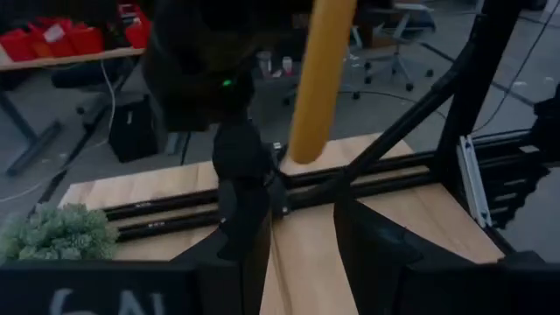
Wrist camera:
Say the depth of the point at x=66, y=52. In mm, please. The point at x=66, y=52 sits about 1926 millimetres away.
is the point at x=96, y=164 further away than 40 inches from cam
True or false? True.
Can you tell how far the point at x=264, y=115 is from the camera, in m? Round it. Approximately 2.37 metres.
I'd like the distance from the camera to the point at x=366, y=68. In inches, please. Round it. Estimated at 131 inches.
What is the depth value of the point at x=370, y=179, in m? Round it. 0.55 metres or so.
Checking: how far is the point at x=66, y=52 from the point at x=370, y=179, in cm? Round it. 229 centimetres or so.
